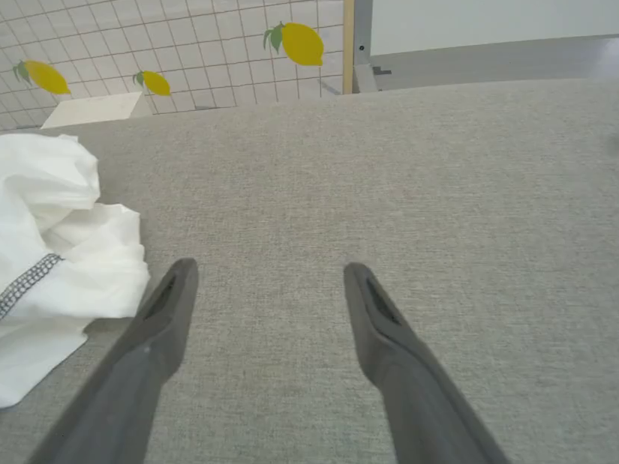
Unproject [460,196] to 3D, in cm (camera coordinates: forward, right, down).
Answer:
(23.9, 9.0, -2.2)

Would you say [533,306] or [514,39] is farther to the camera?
[514,39]

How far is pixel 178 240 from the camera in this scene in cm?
21.7

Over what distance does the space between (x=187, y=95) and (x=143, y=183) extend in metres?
0.649

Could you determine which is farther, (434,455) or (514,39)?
(514,39)

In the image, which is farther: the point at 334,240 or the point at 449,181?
the point at 449,181

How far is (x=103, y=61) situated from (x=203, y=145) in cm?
66.1

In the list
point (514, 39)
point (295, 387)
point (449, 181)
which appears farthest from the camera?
point (514, 39)

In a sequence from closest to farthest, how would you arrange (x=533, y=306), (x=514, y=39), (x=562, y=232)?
(x=533, y=306) < (x=562, y=232) < (x=514, y=39)

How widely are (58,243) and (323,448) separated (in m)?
0.170

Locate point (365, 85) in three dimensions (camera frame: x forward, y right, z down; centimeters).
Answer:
(86.6, 12.4, -33.4)

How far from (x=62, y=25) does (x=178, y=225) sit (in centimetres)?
75.7

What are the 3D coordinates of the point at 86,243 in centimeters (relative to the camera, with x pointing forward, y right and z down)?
(18.8, -12.2, 0.7)

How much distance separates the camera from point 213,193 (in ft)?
0.805

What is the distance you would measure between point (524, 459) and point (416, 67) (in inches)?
38.66

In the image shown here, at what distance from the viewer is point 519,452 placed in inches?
5.98

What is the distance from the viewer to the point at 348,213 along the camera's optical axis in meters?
0.229

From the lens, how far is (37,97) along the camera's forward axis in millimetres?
806

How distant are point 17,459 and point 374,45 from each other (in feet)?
3.310

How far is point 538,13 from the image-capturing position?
0.891 metres

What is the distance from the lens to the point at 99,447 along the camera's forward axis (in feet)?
0.179

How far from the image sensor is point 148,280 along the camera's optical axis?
19.4cm

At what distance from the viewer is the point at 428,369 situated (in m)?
0.077
